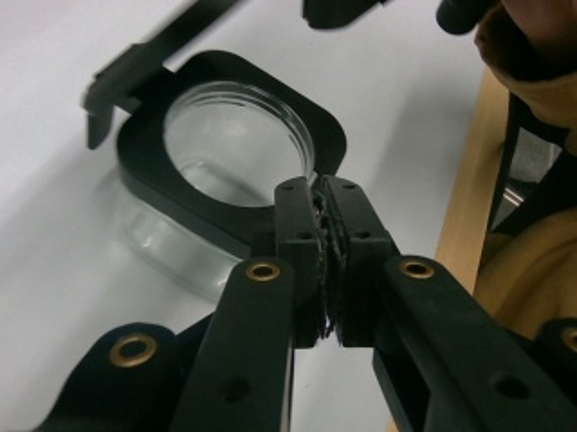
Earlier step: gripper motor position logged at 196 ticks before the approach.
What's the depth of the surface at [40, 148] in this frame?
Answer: 203 mm.
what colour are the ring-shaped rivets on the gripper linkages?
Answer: They're a brassy gold colour.
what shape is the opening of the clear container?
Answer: The opening is round.
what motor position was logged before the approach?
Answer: It was logged at 196 ticks.
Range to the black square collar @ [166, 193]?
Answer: 126 mm.
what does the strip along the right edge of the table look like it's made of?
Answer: It looks like light-coloured wood.
